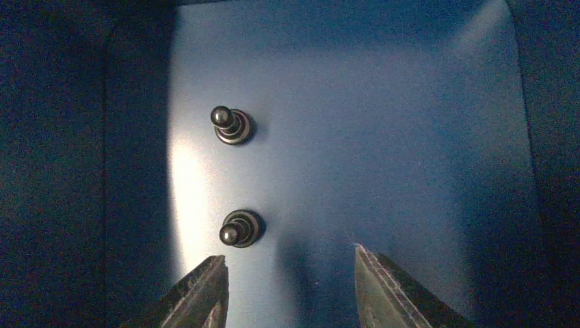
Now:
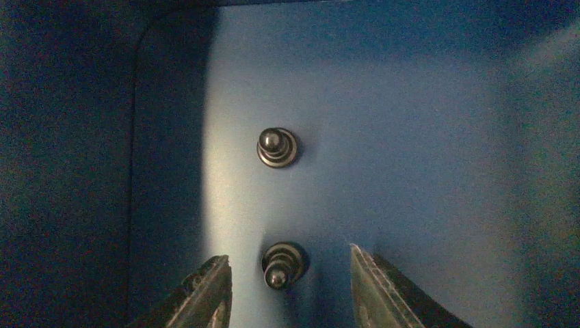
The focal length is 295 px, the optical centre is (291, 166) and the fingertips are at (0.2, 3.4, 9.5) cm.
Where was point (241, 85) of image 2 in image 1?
[200, 75]
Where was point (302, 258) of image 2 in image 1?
[258, 223]
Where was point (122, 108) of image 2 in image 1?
[94, 109]
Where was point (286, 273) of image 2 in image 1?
[239, 231]
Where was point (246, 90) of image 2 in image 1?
[204, 79]
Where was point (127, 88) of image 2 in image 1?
[98, 86]
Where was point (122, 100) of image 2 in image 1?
[94, 102]
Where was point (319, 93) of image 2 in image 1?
[269, 78]
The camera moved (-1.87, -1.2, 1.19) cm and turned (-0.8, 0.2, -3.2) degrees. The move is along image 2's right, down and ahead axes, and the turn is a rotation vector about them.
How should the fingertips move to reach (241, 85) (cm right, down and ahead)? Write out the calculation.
Same point in image 1: (200, 75)
Lens distortion: small
Corrected for the turn = (200, 75) rotated by (0.8, -0.2, 3.2) degrees = (204, 65)
Disparity in x = 204 - 241 = -37 px
Pixels from centre = 204 - 291 = -87 px
Depth = (focal length * move right - pixels from centre * move ahead) / disparity = (295 * (-1.87) - (-87) * 1.19) / (-37) = (-551.65 - (-103.53)) / (-37) = -448.12 / (-37) = 12.1 cm
Right of the camera = (x - centre x) * depth / focal length = (241 - 291) * 12.1 / 295 = -2.1 cm
Down from the camera = (y - centre y) * depth / focal length = (85 - 166) * 12.1 / 295 = -3.3 cm
From the fingertips = (right, down, depth) - fingertips = (-2.1, -3.3, 12.1) - (0.2, 3.4, 9.5) = (-2.3, -6.7, 2.6) cm
If I closed now, would that point be between the fingertips? no
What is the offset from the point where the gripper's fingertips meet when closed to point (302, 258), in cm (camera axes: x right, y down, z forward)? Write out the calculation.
Same point in image 1: (258, 223)
Lens distortion: small
Corrected for the turn = (258, 223) rotated by (0.8, -0.2, 3.2) degrees = (254, 217)
Disparity in x = 254 - 302 = -48 px
Pixels from centre = 254 - 291 = -37 px
Depth = (focal length * move right - pixels from centre * move ahead) / disparity = (295 * (-1.87) - (-37) * 1.19) / (-48) = (-551.65 - (-44.03)) / (-48) = -507.62 / (-48) = 10.6 cm
Right of the camera = (x - centre x) * depth / focal length = (302 - 291) * 10.6 / 295 = 0.4 cm
Down from the camera = (y - centre y) * depth / focal length = (258 - 166) * 10.6 / 295 = 3.3 cm
From the fingertips = (right, down, depth) - fingertips = (0.4, 3.3, 10.6) - (0.2, 3.4, 9.5) = (0.2, -0.1, 1.1) cm
If I closed now, would that point be between the fingertips? maybe
